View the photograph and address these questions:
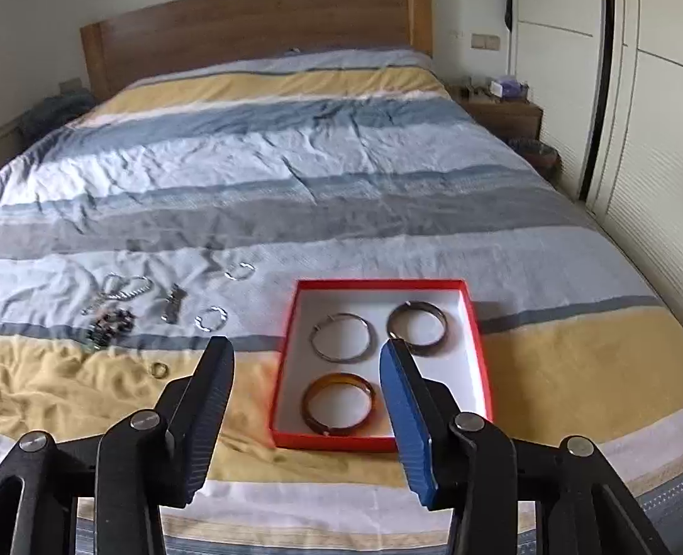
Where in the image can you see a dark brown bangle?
(417, 319)

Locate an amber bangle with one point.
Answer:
[339, 402]

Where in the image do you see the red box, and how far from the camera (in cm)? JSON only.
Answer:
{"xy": [474, 354], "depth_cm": 39.7}

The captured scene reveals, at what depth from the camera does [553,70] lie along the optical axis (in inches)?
56.27

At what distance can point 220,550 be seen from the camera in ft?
0.816

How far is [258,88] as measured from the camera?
1.387 metres

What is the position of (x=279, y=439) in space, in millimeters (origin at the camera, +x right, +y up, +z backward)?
(-54, -149, -329)

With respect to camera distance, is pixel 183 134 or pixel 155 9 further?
pixel 155 9

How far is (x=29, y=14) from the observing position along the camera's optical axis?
127.2cm

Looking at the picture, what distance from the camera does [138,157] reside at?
95.4 cm

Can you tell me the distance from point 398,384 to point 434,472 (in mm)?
33

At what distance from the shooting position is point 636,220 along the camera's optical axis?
43.14 inches

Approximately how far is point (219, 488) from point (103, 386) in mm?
194

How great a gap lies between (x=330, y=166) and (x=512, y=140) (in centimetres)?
126.6

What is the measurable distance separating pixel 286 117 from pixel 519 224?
81.5 cm

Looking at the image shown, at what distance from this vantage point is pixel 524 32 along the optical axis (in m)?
1.568

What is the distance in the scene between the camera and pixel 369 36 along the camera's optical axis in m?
1.648

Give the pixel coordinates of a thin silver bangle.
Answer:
[341,337]

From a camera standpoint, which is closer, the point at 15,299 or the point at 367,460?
the point at 367,460

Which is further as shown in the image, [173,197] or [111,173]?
[111,173]

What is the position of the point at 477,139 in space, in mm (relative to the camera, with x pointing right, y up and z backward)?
(370, 359, -945)
